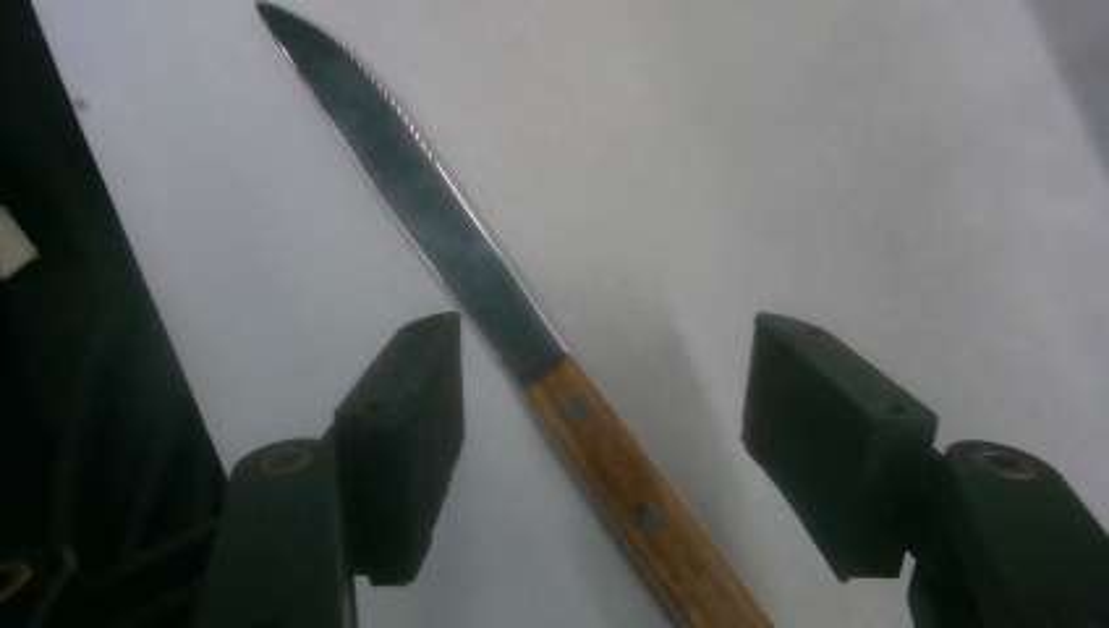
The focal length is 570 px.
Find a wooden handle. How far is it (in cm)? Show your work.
Pixel: (699, 587)
Edge pixels: (616, 526), (668, 487)
Size in the image = sqrt((668 - 616)**2 + (526 - 487)**2) = 65 px
True size ~ 1.4 cm
Depth = focal length * true size / size in the image = 570 * 1.4 / 65 = 12.3 cm
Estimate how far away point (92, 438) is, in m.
0.173
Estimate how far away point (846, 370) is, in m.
0.078
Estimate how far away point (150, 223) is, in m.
0.132
